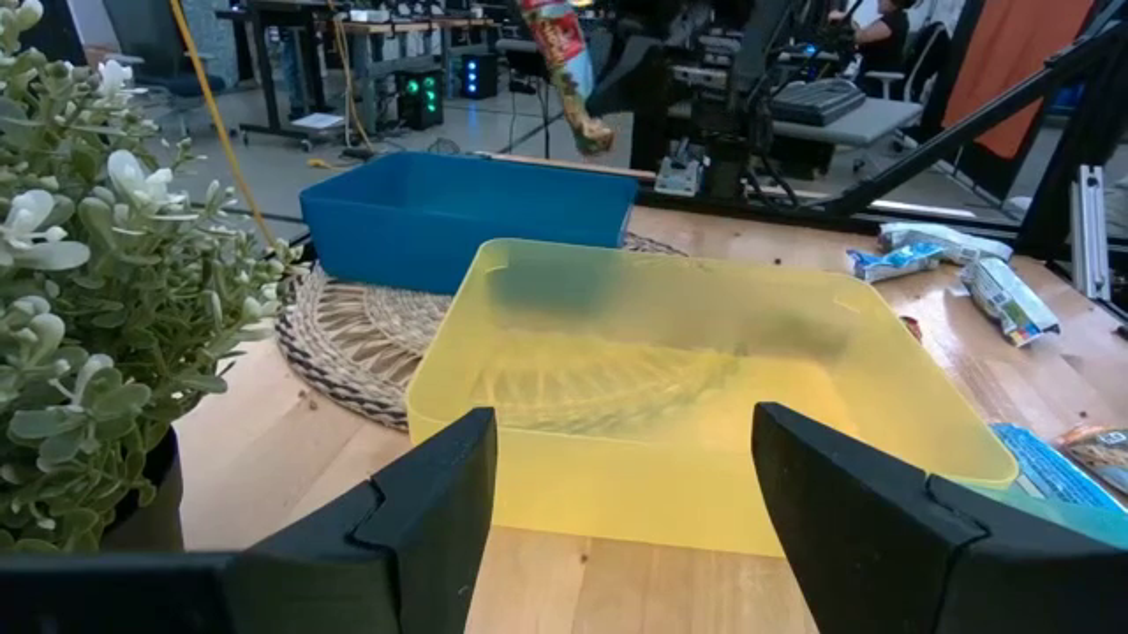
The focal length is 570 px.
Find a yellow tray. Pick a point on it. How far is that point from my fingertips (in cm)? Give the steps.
Where the fingertips would meet: at (621, 422), depth ≈ 11.0 cm
Yellow tray: at (624, 349), depth ≈ 41.1 cm
Ahead = object depth − fingertip depth = 41.1 − 11.0 = 30.1 cm
Right of the fingertips ≈ 3.0 cm
Down from the fingertips ≈ 0.1 cm
Straight-line distance = √(ahead² + right² + down²) = √(30.1² + 3.0² + 0.1²) = 30.2 cm
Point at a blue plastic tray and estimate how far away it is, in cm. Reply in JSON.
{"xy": [406, 213], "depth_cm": 42.7}
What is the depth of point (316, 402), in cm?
34.5
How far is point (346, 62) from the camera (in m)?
4.397
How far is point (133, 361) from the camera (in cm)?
14.4
